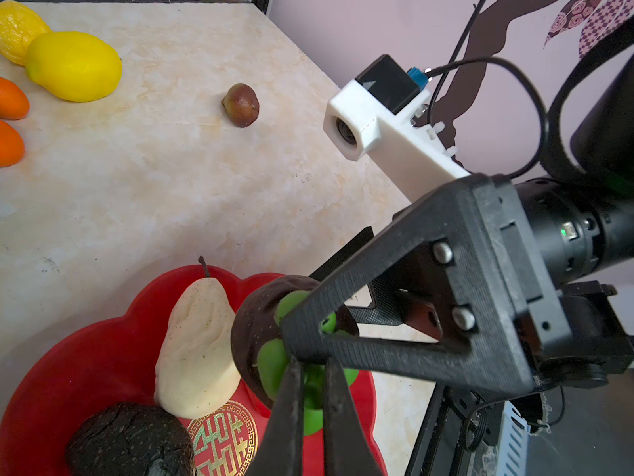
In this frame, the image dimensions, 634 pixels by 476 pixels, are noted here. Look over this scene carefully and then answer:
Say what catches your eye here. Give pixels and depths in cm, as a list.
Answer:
- fruit bowl (61, 370): 16.6 cm

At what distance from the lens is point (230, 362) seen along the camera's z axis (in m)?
0.192

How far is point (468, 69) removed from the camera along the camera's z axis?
48.1cm

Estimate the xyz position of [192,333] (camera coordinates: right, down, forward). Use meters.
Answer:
(-0.088, 0.063, 0.187)

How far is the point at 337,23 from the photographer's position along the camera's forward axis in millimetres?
573

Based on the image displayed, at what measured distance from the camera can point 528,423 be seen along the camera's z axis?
362 millimetres

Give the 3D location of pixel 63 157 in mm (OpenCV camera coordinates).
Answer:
(-264, -79, 265)

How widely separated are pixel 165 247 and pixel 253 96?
0.757ft

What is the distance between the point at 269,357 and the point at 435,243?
0.072 meters

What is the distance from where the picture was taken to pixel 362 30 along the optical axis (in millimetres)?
552

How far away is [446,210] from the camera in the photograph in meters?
0.091

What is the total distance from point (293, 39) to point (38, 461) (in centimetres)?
77.9

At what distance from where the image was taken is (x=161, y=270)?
25.8 cm

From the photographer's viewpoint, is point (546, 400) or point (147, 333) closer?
point (147, 333)

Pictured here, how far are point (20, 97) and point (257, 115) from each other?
252 mm

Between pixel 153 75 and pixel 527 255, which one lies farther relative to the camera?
pixel 153 75

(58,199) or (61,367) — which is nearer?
(61,367)

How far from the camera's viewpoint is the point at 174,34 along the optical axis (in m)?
0.426
